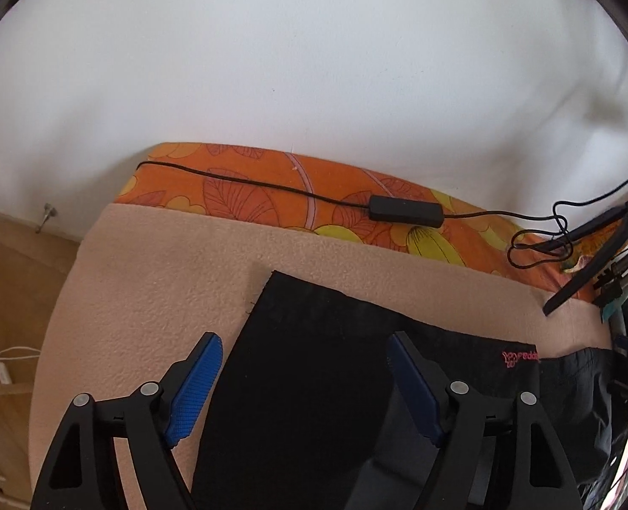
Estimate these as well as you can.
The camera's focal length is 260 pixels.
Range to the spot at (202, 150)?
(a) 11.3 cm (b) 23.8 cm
(b) 23.8 cm
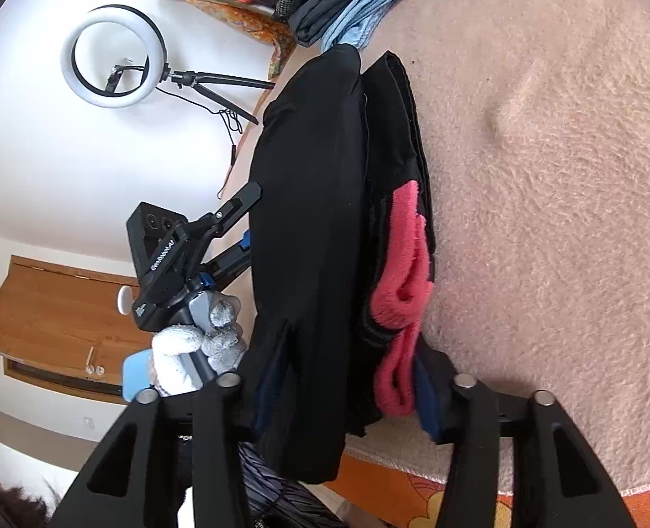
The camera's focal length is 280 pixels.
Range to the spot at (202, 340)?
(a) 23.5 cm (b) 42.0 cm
(a) 23.5 cm
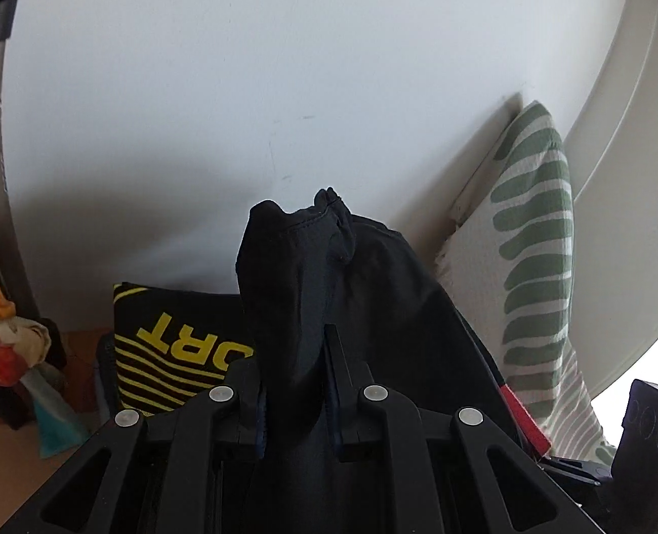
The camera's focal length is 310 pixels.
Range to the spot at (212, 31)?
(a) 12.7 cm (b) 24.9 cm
(a) 12.7 cm
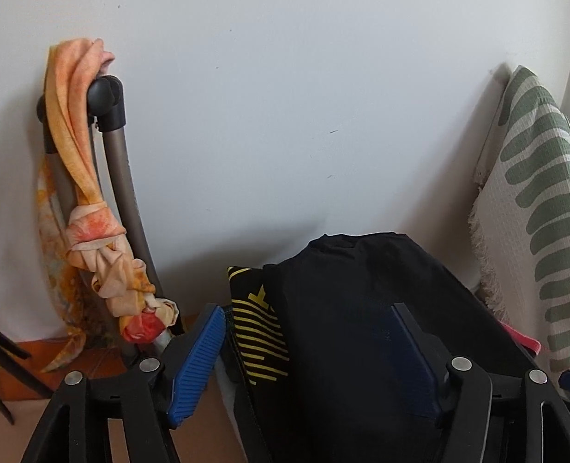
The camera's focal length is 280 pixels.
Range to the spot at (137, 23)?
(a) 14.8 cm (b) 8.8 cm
(a) 14.8 cm
